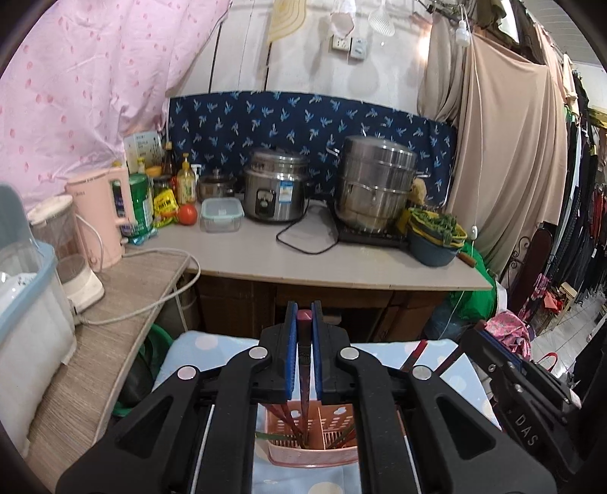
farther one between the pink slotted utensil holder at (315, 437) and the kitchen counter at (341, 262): the kitchen counter
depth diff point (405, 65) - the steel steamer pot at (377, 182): 168 millimetres
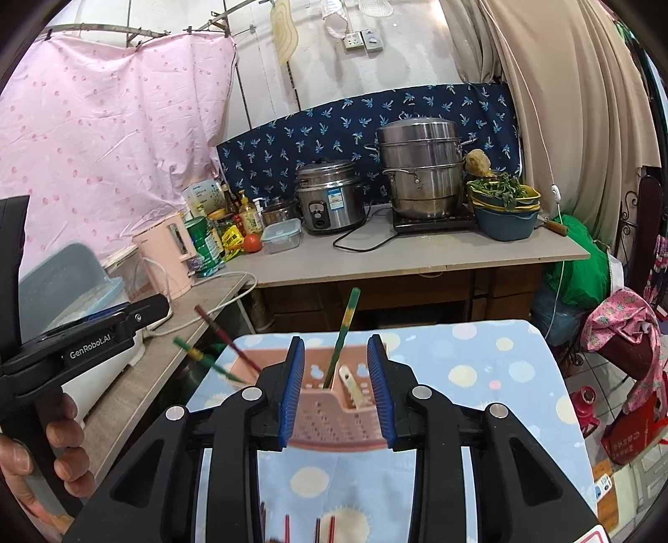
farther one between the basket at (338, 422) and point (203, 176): point (203, 176)
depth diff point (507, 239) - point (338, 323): -280 millimetres
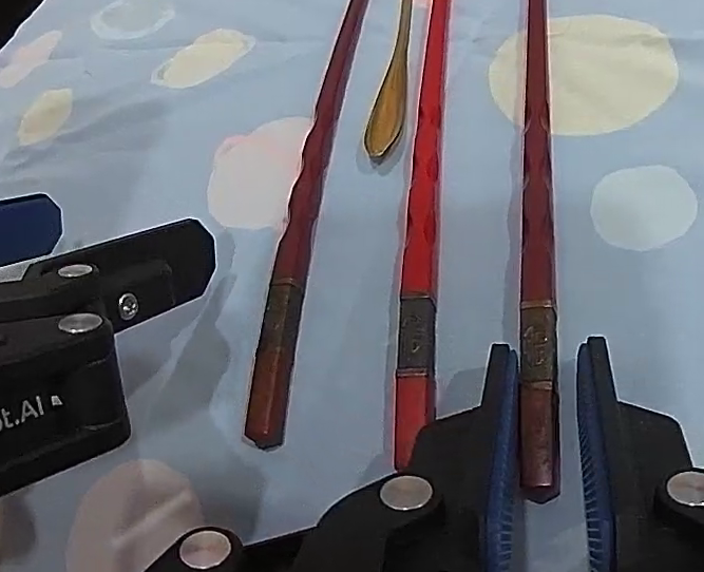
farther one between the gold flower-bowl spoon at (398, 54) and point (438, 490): the gold flower-bowl spoon at (398, 54)
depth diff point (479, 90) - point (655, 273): 48 millimetres
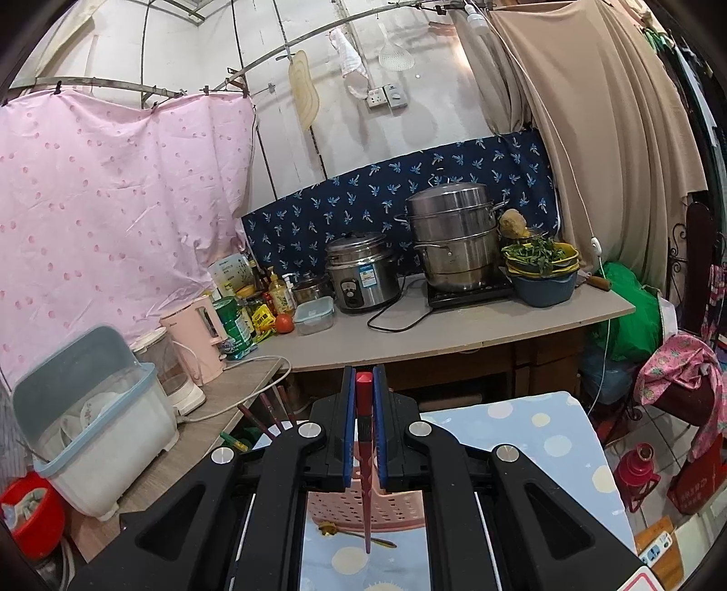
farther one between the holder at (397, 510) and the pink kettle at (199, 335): the pink kettle
